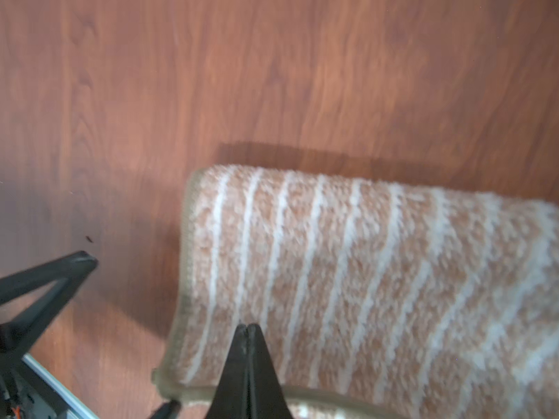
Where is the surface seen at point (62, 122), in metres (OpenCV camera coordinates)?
(-0.168, -0.063, 0.163)

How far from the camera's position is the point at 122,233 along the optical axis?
0.520ft

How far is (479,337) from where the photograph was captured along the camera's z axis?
92 millimetres

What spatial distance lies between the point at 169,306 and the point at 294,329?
0.094 metres

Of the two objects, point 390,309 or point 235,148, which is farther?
point 235,148

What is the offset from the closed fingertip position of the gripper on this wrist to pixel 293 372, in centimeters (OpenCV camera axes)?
(1.6, 2.0, 1.5)

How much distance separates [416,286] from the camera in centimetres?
9.4

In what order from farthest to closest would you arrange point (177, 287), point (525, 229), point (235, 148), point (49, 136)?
point (49, 136)
point (177, 287)
point (235, 148)
point (525, 229)

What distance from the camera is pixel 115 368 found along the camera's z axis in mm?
182

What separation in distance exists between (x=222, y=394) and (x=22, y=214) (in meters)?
0.267

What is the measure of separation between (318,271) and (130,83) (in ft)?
0.501

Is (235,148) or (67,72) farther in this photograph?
(67,72)

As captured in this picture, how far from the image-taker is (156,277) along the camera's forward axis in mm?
154

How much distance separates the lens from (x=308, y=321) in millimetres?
107

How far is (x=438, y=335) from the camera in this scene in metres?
0.095

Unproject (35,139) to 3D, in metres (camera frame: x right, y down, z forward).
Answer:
(-0.207, -0.055, 0.176)

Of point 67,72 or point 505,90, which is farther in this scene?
point 67,72

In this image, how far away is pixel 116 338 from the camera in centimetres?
17.7

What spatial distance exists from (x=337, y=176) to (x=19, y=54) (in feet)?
0.874

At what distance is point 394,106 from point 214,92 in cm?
8.6

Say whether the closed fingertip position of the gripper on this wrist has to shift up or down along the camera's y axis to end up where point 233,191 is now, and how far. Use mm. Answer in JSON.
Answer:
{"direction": "up", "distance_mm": 57}

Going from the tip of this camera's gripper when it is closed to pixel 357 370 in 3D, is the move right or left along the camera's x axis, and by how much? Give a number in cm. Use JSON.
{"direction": "right", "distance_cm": 4.3}

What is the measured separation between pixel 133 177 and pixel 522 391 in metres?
0.206

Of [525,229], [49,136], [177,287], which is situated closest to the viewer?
[525,229]

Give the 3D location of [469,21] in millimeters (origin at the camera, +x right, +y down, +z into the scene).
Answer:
(66, -62, 90)

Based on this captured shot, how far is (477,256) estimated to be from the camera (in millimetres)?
89

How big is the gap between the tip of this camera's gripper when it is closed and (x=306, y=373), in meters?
0.033
